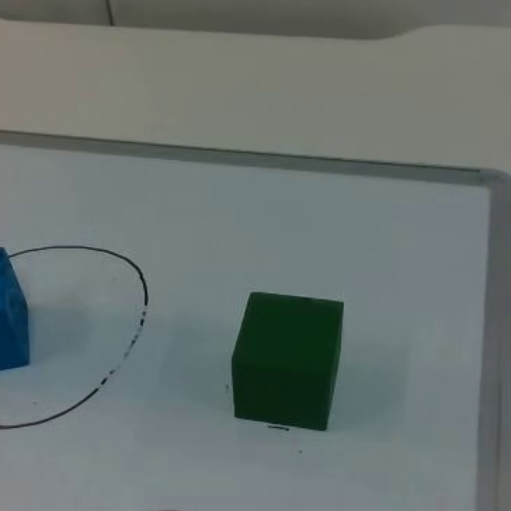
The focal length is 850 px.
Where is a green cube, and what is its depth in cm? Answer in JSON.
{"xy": [285, 357], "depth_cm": 41.0}
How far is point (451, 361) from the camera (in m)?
0.467
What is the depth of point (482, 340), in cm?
47.6
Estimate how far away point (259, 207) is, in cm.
56.3
